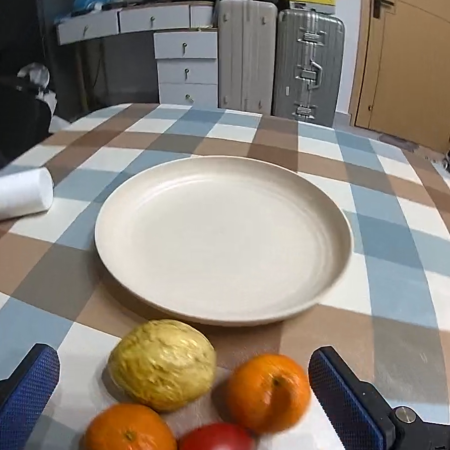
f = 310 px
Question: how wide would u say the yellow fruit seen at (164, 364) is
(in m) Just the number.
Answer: 0.044

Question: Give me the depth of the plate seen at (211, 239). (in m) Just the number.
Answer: 0.243

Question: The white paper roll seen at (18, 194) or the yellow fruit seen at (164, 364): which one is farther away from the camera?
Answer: white paper roll

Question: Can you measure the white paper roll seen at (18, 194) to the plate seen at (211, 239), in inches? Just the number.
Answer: 7.6

